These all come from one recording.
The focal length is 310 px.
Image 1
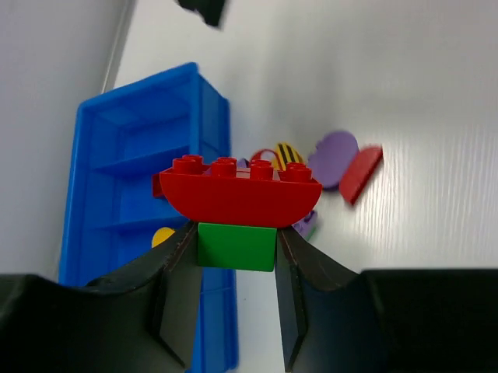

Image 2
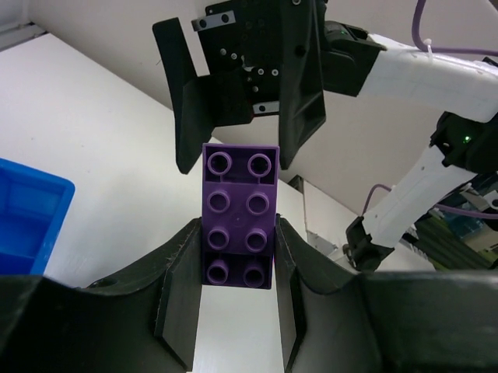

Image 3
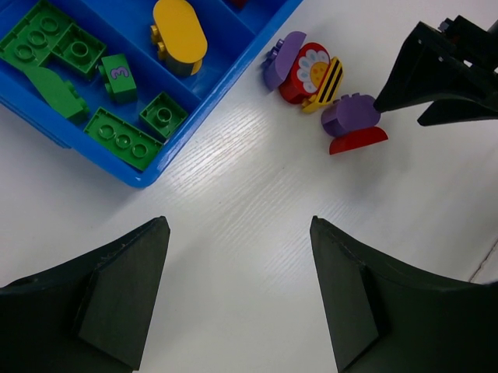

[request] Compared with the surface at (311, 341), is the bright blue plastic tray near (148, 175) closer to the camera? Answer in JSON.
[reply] {"value": true}
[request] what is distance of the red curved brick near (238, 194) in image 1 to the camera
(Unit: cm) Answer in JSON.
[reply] {"value_cm": 11.9}
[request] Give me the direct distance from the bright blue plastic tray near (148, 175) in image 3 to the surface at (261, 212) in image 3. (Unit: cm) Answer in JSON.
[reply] {"value_cm": 14.7}
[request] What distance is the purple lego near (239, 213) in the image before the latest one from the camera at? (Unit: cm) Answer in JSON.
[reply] {"value_cm": 12.5}
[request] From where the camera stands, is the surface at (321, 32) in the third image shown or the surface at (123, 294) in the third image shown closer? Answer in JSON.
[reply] {"value": "surface at (123, 294) in the third image shown"}
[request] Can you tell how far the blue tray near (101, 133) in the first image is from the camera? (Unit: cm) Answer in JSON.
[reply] {"value_cm": 43.7}
